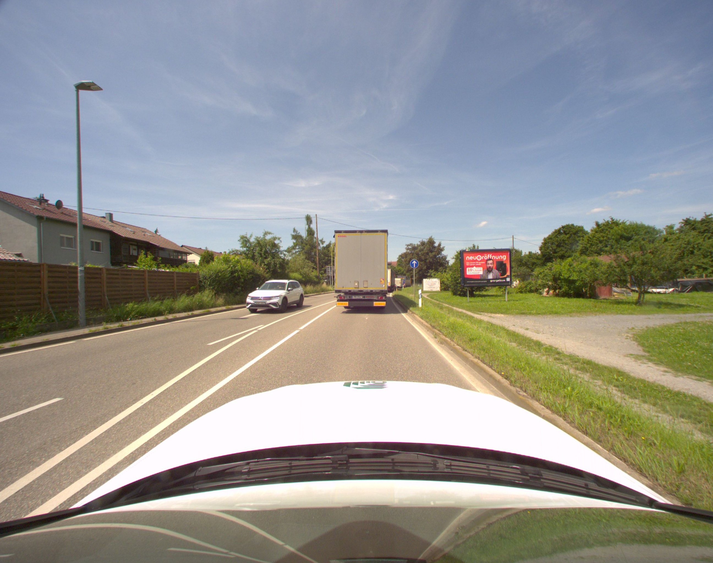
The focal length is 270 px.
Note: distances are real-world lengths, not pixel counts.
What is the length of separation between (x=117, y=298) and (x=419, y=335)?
11.9 m

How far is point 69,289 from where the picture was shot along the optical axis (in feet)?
29.2

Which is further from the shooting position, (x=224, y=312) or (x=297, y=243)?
(x=297, y=243)

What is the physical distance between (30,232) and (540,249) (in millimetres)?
77646

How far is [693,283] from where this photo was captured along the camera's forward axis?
27484mm

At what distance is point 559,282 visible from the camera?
21.8 m

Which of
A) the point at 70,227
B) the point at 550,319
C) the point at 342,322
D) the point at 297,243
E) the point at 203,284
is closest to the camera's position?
the point at 342,322

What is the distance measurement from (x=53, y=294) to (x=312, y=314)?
8609 millimetres

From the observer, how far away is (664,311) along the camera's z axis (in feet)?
49.5

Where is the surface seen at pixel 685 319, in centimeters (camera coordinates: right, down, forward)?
(1477, 177, 1218)

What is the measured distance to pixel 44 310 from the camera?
816 cm

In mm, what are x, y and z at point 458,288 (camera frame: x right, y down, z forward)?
(9494, 822, 26127)

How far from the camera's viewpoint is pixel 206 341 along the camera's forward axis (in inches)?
277

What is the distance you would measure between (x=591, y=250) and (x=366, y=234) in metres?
53.9

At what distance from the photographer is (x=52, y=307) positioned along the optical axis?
8.32 m

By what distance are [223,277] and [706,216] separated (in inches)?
2803

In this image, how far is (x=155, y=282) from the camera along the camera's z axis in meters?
12.6

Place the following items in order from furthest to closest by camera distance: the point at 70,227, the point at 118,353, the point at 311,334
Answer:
the point at 70,227, the point at 311,334, the point at 118,353

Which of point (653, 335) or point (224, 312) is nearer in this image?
point (653, 335)

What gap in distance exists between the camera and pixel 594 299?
1949cm

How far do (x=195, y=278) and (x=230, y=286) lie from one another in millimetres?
2585

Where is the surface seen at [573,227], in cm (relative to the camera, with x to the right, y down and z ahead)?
(4320, -1059, 5430)

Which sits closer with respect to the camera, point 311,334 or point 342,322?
point 311,334
